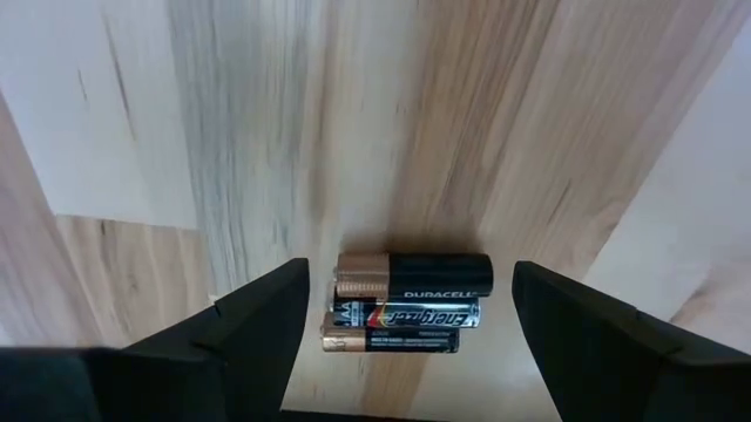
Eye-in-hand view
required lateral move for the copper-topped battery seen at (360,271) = left
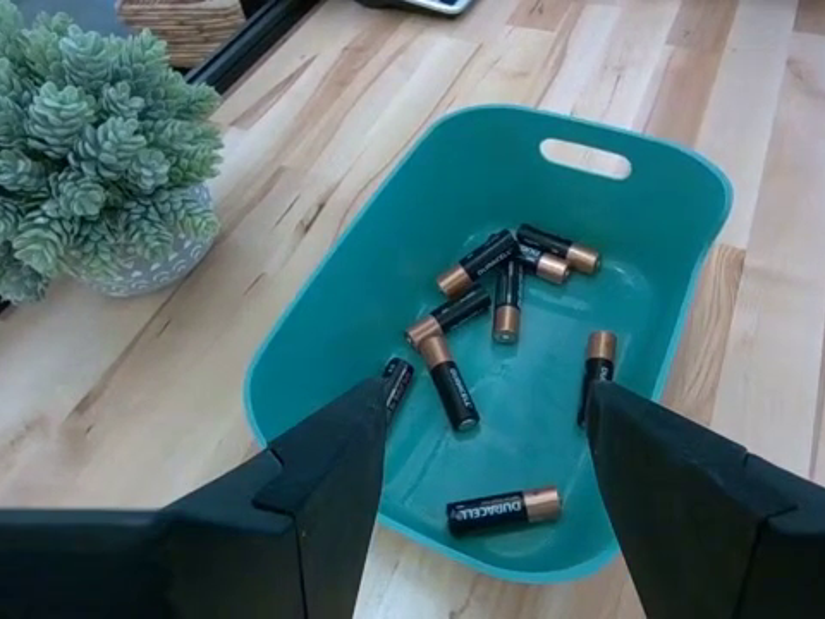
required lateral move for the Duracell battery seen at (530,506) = right
